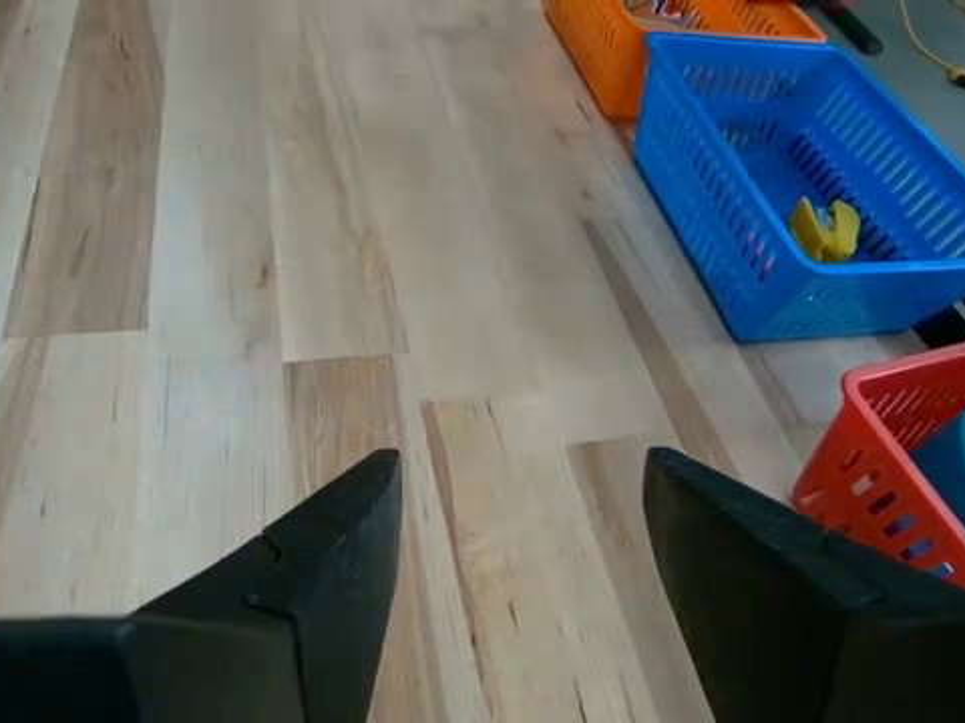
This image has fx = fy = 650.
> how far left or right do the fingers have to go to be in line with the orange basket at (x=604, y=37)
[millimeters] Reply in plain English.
Centering the tool tip on the orange basket at (x=604, y=37) calls for a sideways translation of 57 mm right.
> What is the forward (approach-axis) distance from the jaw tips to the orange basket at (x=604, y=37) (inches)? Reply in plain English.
Moving straight along its axis, the tool tip reaches the level of the orange basket at (x=604, y=37) after 10.9 in.
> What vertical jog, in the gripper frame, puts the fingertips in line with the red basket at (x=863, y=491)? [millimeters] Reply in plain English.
The gripper's vertical error to the red basket at (x=863, y=491), expressed in its own frame, is 46 mm down.
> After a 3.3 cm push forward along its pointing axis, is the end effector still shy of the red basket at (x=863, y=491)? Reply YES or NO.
YES
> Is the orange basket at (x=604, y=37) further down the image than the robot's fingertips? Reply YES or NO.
NO.
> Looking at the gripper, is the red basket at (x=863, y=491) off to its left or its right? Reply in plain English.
To reach the red basket at (x=863, y=491), the hand has to go right.
